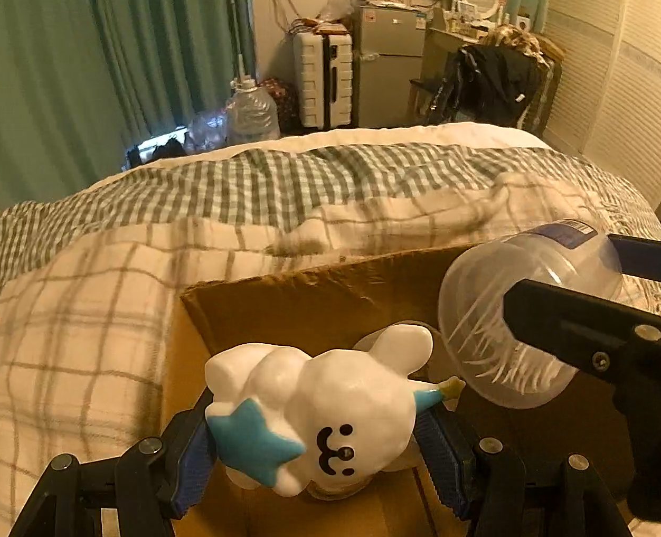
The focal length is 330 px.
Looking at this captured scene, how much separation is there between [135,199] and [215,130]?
4.951 feet

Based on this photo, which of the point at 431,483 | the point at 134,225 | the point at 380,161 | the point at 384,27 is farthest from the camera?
the point at 384,27

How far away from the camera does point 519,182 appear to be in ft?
1.038

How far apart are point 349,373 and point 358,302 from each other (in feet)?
0.369

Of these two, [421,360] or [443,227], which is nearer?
[421,360]

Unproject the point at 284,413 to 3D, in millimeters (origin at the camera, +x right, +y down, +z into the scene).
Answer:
(-12, 38, 78)

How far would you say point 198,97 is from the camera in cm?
181.9

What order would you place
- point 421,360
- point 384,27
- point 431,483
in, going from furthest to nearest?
point 384,27 > point 431,483 > point 421,360

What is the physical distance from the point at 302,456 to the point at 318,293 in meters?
0.110

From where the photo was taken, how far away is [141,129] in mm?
1792

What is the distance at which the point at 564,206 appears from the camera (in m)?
0.307

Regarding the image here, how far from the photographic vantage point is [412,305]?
20.8 centimetres

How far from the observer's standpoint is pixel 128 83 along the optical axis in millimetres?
1527

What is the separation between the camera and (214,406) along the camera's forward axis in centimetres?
8.1

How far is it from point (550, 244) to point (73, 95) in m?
1.804

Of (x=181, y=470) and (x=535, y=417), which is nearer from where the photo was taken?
(x=181, y=470)

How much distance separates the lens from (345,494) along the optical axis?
16.6cm

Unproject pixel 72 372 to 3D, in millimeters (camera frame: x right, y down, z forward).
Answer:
(-191, 72, 175)

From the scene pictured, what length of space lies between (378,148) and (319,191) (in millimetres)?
137

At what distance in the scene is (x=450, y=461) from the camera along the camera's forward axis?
0.220ft

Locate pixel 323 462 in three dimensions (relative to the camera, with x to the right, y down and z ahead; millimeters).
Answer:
(-1, 51, 75)

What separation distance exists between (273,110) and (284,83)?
1.469 feet

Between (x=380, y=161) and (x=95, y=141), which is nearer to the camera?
(x=380, y=161)
